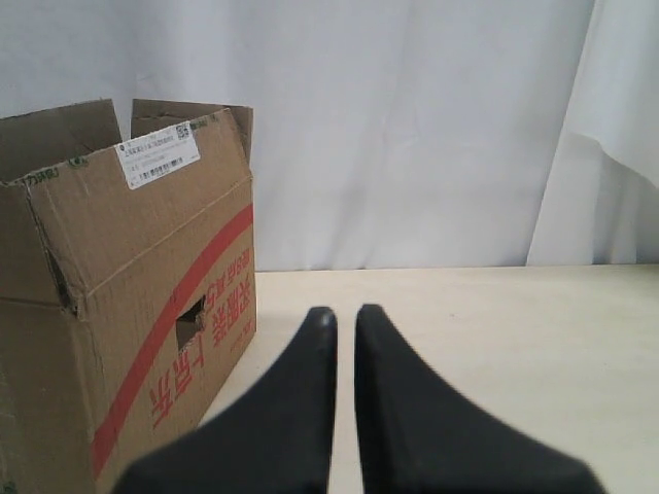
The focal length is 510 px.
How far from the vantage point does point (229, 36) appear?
60.5 centimetres

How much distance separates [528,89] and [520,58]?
4.2 cm

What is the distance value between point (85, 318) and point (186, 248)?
0.385 ft

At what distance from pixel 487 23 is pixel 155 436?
0.571 meters

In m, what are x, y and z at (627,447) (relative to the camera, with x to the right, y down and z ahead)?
(0.248, 0.182, 0.424)

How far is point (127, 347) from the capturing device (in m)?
0.319

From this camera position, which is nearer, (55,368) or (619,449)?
(55,368)

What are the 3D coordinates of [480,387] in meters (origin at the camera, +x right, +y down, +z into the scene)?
(0.147, 0.155, 0.494)

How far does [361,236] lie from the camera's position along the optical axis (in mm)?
726

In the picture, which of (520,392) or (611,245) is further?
(611,245)

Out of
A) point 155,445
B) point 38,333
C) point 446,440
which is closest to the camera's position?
point 446,440

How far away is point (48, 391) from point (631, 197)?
0.749 metres

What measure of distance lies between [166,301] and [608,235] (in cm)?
66.4

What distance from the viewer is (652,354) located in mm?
552

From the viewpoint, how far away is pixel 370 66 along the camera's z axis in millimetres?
632

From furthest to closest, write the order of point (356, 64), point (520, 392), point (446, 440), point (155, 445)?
point (356, 64)
point (520, 392)
point (155, 445)
point (446, 440)

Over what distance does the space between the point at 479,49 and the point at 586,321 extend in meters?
0.357

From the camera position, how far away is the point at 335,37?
0.615 m

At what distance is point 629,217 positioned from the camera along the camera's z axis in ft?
2.436

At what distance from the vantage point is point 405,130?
2.192 feet

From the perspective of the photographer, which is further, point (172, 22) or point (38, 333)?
point (172, 22)

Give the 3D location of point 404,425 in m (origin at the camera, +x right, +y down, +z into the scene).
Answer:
(0.010, 0.026, 0.067)

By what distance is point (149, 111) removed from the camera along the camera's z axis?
52.9 centimetres
